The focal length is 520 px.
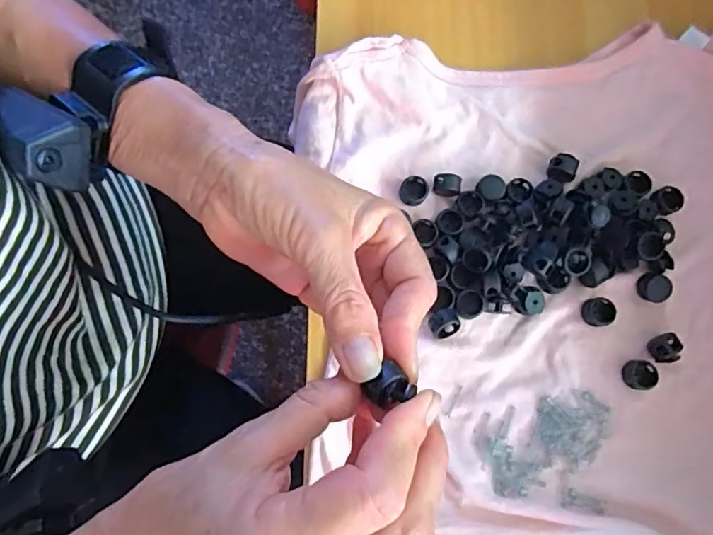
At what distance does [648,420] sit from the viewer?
0.983ft

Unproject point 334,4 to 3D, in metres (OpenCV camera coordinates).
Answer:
(-0.015, -0.183, 0.361)

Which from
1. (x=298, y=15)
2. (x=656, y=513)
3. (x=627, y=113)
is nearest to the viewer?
(x=656, y=513)

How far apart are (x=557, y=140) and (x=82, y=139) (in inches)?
10.77

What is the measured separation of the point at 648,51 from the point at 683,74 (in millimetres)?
27

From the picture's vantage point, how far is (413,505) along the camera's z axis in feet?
0.563

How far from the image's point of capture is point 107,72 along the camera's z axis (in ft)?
0.836

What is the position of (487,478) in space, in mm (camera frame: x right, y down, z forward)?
(73, 118, 291)

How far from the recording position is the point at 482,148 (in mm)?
332

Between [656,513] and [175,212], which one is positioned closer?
[656,513]

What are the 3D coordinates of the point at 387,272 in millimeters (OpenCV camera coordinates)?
(14, 2, 229)

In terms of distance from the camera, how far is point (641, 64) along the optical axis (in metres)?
0.339

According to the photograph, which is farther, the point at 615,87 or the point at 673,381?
the point at 615,87

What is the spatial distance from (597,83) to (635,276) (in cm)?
12.8

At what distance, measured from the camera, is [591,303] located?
31.1 centimetres

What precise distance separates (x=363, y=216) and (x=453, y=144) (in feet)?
0.421

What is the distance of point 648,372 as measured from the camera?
30.3 centimetres

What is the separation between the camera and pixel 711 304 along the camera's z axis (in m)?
0.314

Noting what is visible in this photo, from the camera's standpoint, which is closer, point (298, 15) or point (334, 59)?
point (334, 59)

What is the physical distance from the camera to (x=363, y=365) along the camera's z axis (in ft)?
0.639

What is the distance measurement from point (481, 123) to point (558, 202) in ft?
0.236

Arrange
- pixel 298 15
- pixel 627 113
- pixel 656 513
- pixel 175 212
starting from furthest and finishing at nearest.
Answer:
1. pixel 298 15
2. pixel 175 212
3. pixel 627 113
4. pixel 656 513

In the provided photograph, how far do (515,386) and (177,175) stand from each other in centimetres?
21.9
